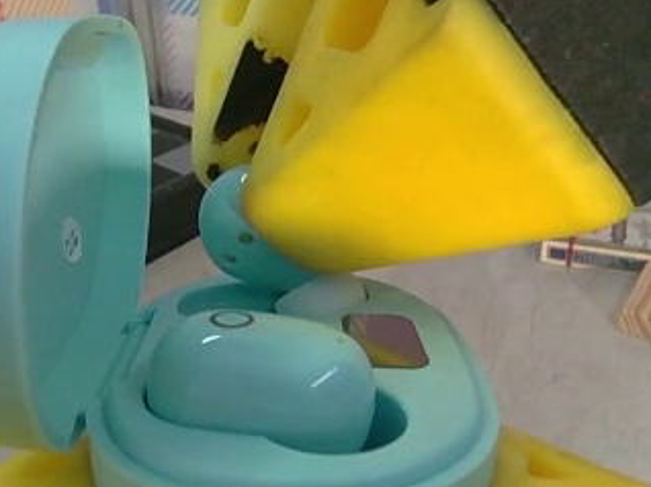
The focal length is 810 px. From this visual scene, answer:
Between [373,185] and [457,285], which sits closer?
[373,185]

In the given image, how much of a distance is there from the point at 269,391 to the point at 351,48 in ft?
0.123

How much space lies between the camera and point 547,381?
44.1 cm

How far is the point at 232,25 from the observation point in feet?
0.364

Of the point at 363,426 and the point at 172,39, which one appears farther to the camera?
the point at 172,39

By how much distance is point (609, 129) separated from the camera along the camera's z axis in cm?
7.8

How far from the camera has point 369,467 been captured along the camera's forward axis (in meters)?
0.063

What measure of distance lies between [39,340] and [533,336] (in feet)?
1.414

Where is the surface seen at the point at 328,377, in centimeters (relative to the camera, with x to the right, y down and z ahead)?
(0.0, 1.1, 6.9)

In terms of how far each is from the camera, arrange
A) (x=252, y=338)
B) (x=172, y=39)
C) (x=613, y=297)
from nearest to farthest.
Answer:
1. (x=252, y=338)
2. (x=613, y=297)
3. (x=172, y=39)

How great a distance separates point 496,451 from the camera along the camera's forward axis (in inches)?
2.81

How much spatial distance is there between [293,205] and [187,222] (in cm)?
49.3

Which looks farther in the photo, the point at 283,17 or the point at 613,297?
the point at 613,297

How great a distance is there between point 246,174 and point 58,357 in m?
0.031

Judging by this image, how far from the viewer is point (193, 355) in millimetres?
70

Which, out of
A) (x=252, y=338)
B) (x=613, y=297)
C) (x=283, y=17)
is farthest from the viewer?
(x=613, y=297)

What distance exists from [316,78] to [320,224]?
16mm

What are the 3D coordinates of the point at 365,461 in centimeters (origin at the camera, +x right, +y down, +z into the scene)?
(0.3, 1.7, 6.4)

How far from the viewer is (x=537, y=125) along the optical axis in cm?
7.5

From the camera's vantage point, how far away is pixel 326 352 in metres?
0.070

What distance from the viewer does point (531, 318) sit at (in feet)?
1.606

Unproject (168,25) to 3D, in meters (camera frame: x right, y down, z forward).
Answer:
(-0.169, -0.235, 0.843)
